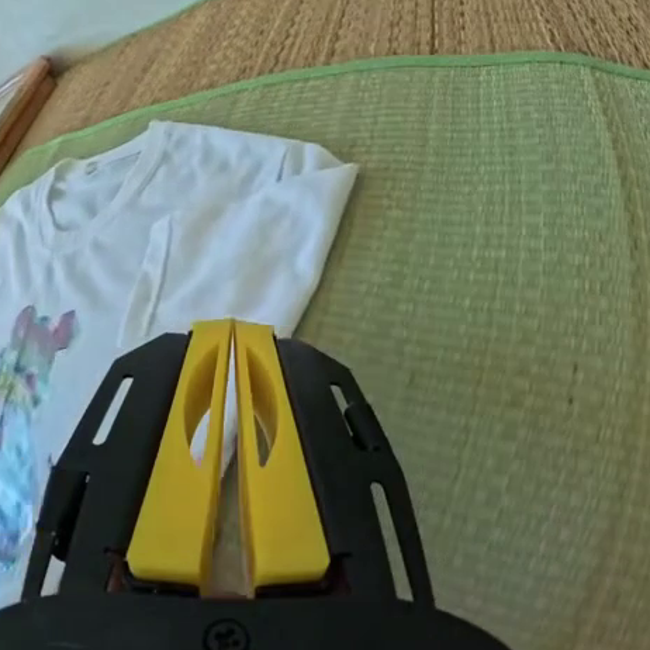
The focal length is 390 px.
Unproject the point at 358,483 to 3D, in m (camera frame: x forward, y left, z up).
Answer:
(0.075, -0.007, -0.031)

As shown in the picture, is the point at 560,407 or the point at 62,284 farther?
the point at 62,284

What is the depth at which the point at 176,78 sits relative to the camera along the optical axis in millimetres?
405

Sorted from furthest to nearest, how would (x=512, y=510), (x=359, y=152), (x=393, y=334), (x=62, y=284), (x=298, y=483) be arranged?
(x=62, y=284), (x=359, y=152), (x=393, y=334), (x=512, y=510), (x=298, y=483)

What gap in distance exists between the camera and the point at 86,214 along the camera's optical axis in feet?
1.139

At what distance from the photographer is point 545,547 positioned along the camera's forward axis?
0.144 m

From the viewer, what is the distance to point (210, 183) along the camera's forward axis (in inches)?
11.62

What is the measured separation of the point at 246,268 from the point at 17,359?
26.4 cm

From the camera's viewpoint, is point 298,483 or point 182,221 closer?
point 298,483

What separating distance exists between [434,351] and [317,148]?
0.161 m

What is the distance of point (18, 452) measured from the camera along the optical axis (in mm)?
258

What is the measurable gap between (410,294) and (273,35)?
0.346 metres

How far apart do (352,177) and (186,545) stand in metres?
0.236

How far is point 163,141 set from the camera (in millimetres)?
336

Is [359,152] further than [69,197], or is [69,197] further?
[69,197]

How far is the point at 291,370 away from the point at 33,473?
0.287 m

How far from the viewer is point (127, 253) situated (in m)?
0.300

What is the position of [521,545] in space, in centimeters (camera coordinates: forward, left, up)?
(14.8, -9.0, -9.1)

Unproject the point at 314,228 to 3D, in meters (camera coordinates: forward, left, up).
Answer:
(0.244, 0.005, 0.060)

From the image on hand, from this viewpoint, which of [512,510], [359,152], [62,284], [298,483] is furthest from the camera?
[62,284]

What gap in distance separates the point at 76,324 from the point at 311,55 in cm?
33.0

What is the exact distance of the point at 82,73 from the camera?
0.569m

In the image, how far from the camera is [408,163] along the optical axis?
24.6 cm
